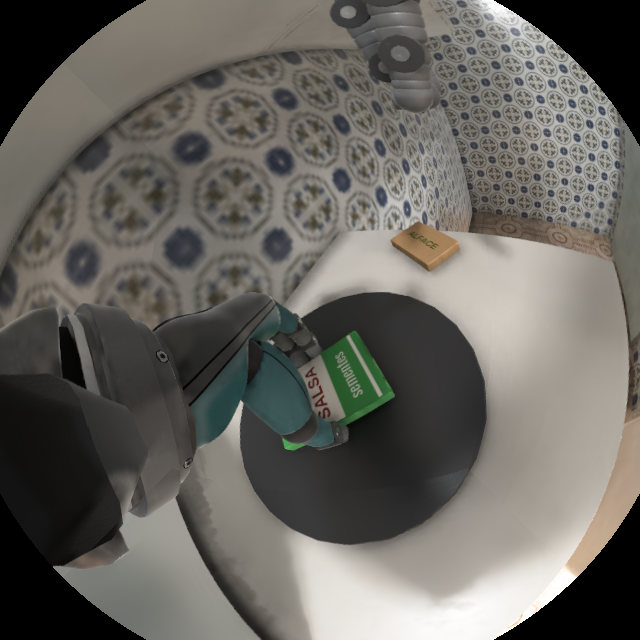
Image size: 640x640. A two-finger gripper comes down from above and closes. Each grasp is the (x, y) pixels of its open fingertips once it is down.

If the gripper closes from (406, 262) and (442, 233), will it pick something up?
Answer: Yes

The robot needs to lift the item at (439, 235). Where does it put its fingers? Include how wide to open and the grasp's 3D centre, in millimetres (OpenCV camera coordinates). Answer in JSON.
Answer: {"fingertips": [[399, 261], [442, 230]], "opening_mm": 86, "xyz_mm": [145, -106, 276]}

